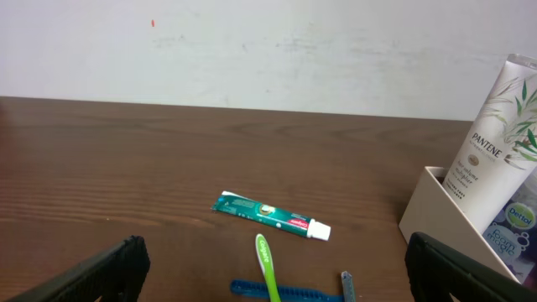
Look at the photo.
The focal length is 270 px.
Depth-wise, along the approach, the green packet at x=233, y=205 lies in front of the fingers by 201 mm.
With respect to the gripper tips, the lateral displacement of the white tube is 187 mm right.
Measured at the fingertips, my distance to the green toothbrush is 195 mm.
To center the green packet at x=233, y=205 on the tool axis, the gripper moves 44 mm left and 133 mm down.
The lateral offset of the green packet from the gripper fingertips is 44 mm left.
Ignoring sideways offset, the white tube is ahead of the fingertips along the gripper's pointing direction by 126 mm.
